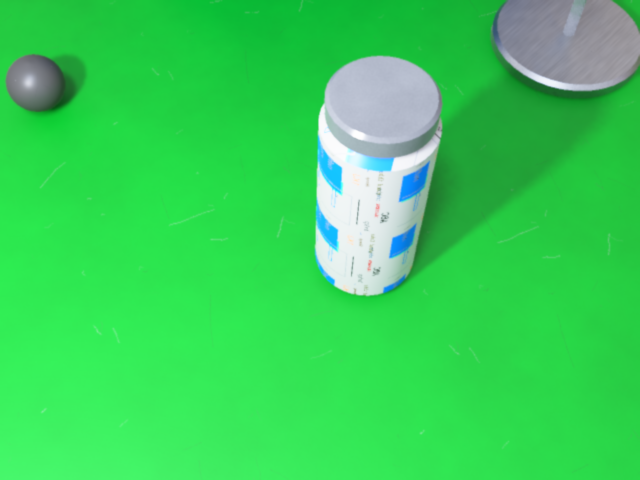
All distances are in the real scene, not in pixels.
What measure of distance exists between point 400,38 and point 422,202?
234 millimetres

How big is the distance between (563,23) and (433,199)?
0.193 meters

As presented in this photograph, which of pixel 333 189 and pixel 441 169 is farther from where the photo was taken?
pixel 441 169

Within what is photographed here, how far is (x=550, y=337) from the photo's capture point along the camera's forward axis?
0.488 meters

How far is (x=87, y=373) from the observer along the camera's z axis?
18.48 inches

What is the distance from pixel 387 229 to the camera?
43.4cm

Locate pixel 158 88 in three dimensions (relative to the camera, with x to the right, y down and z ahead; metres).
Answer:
(-0.119, -0.111, 0.592)

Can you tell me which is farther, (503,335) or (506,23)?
(506,23)

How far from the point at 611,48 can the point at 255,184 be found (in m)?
0.289

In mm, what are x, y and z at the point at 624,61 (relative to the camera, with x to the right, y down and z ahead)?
(226, -132, 597)

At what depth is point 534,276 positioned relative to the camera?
1.675ft

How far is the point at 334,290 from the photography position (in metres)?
0.502

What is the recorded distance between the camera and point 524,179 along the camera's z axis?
0.553 m

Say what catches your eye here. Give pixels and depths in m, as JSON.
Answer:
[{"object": "jar", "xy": [374, 171], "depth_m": 0.391}]

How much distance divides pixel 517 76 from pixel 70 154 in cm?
32.8

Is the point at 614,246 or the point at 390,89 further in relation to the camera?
the point at 614,246

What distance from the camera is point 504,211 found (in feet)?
1.764

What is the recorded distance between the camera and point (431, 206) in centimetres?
53.9
